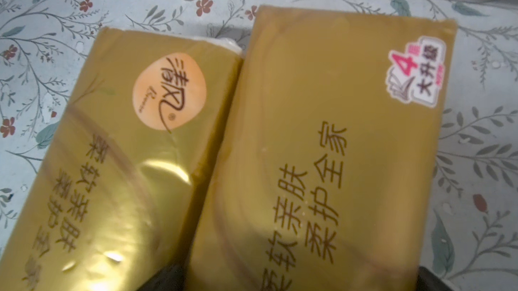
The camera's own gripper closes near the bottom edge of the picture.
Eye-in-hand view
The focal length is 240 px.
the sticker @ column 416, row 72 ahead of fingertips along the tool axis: 2.5 cm
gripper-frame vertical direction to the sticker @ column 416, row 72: Up
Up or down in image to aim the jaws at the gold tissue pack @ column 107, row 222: Up
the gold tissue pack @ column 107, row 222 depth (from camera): 9.2 cm
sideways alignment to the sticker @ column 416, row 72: Right by 4.3 cm
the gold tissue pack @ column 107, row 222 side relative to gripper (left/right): Left
